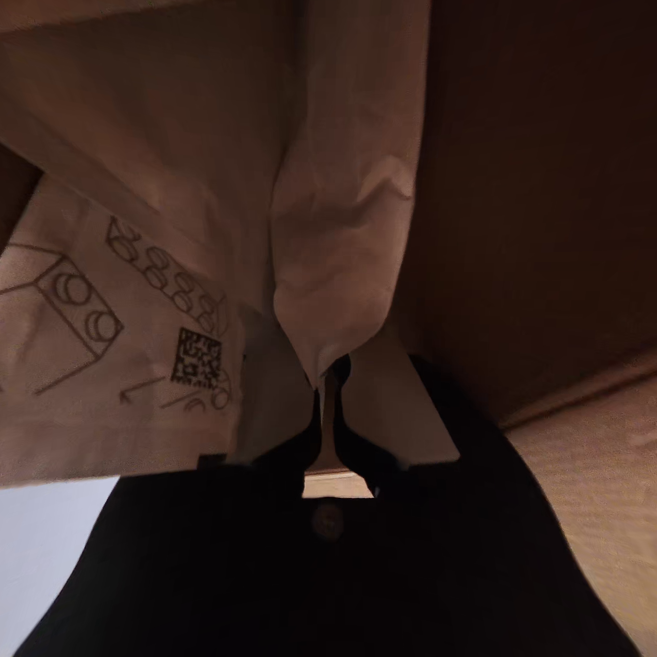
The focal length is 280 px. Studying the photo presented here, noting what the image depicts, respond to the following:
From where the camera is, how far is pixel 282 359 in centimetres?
9.4

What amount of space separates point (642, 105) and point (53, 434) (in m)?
0.095

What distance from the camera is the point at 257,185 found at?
77 millimetres

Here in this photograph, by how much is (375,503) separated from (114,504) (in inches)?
2.05

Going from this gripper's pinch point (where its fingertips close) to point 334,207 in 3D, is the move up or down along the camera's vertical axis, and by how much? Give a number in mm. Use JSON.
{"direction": "up", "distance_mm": 25}

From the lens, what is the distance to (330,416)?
0.387 feet

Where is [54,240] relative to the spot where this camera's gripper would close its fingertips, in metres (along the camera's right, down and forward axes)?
(-0.042, -0.005, -0.101)

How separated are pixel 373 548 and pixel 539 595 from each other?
2.5 centimetres

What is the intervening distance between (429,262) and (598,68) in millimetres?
49

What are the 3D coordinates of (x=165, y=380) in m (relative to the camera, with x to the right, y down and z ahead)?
(-0.032, 0.010, 0.054)

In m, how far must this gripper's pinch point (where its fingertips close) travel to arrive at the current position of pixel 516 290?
0.094

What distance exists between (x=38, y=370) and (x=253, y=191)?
0.201ft

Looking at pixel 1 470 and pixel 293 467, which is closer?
pixel 1 470

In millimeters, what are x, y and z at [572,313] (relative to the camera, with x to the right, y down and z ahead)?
(43, -3, 49)

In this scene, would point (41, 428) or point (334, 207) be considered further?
point (334, 207)

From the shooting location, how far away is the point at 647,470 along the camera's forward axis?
53 mm

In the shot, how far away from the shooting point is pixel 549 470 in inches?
2.73

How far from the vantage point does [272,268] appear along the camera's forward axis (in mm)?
90

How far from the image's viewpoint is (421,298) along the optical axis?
3.65 inches

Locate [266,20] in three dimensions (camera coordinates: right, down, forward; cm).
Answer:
(-1.5, -7.5, 6.7)

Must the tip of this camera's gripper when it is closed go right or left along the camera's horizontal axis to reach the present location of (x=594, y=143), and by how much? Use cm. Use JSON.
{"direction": "right", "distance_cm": 4.2}

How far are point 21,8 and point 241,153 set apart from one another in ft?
0.125

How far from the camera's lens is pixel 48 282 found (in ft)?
0.139

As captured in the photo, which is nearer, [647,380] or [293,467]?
[647,380]

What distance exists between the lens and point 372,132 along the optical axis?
69 millimetres
